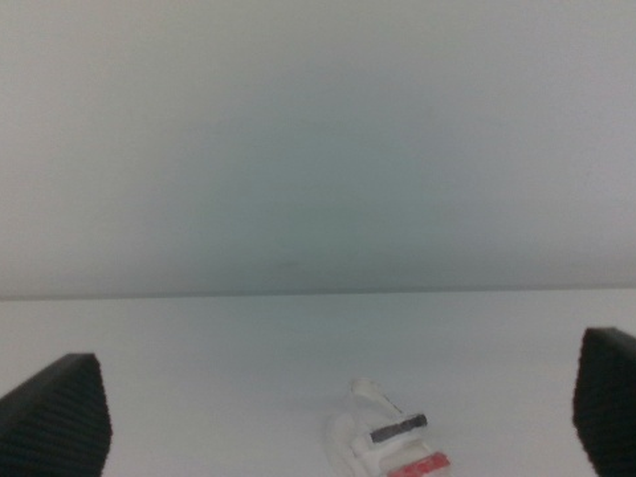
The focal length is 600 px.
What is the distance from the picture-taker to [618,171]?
0.659 m

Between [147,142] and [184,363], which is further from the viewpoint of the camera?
[147,142]

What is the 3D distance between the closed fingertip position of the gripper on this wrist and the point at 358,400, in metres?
0.354

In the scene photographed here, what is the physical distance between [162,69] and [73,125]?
0.106 meters

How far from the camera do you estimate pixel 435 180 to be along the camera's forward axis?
2.129ft

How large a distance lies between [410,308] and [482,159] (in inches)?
7.09

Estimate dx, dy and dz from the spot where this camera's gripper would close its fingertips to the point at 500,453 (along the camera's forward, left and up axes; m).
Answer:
(0.288, -0.119, -0.117)

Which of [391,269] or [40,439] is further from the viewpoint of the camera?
[391,269]

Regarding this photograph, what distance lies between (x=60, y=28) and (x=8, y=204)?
0.190 meters

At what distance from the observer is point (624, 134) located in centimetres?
64.4

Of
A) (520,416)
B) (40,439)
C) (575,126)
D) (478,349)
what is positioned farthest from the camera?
(575,126)

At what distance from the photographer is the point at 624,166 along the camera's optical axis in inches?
25.88

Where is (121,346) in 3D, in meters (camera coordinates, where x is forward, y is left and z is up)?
(0.529, 0.173, -0.095)

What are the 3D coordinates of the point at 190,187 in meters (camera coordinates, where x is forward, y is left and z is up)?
(0.634, 0.135, 0.054)

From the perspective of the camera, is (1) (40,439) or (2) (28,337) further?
(2) (28,337)

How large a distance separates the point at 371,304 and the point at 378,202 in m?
0.115

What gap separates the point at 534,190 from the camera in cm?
66.1

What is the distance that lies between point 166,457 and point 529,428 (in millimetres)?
255

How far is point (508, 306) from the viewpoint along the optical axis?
2.019ft

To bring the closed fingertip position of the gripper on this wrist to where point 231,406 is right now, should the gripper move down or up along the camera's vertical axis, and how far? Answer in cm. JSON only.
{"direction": "down", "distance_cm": 9.7}

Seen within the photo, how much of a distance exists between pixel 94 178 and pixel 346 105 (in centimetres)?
27.0

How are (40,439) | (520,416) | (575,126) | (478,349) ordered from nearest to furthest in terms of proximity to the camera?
(40,439)
(520,416)
(478,349)
(575,126)

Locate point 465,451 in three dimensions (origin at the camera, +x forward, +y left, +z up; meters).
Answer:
(0.407, -0.100, -0.144)

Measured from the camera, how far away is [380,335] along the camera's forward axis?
0.553m

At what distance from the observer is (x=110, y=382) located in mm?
479

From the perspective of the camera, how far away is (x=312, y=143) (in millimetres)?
625

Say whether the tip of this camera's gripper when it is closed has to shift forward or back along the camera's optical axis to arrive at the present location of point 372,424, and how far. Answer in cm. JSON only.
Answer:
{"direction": "forward", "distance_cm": 30.4}
